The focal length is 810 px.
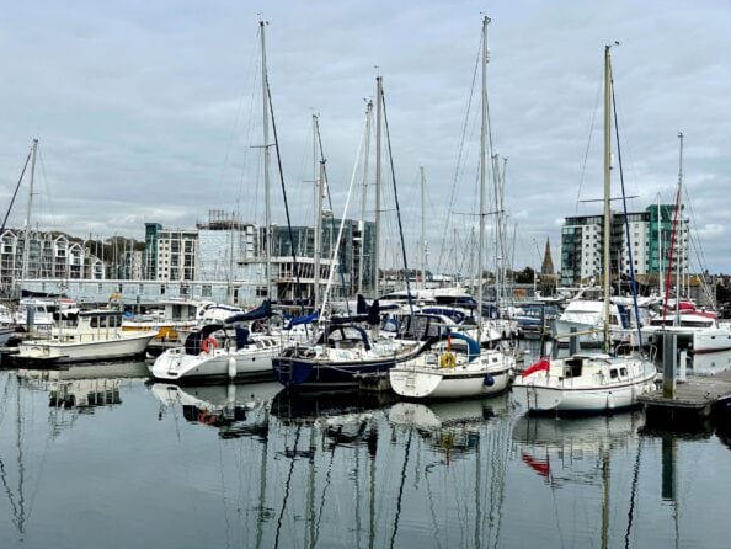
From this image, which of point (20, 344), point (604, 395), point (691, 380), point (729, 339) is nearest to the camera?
point (604, 395)

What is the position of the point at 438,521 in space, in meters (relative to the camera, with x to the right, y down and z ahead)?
(1.47, 5.01, 16.47)

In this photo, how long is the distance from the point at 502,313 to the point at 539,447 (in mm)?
43969

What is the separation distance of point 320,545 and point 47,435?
13.2m

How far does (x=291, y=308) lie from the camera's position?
6500cm

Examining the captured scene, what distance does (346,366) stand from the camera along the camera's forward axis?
33.8 meters

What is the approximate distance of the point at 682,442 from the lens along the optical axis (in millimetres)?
25345

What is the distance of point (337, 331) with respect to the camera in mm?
40634

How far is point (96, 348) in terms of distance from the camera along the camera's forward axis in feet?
145

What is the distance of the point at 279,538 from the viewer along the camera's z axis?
1503cm

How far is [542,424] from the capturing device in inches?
1098

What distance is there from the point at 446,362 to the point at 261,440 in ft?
32.1

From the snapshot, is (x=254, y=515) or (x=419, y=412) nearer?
(x=254, y=515)

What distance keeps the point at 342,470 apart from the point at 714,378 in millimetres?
21479

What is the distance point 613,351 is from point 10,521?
23635 millimetres

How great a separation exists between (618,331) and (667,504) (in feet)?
113

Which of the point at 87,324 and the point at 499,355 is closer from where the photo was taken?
the point at 499,355

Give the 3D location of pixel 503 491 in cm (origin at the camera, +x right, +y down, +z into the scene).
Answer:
(319, 504, 1889)

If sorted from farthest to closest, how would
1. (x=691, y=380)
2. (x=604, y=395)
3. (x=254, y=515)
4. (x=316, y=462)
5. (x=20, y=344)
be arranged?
(x=20, y=344)
(x=691, y=380)
(x=604, y=395)
(x=316, y=462)
(x=254, y=515)

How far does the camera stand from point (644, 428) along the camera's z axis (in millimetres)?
27259

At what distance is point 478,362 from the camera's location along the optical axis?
32.8m

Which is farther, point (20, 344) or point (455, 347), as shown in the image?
point (20, 344)

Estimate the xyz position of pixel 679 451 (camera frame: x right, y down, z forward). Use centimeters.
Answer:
(917, 518, 2410)
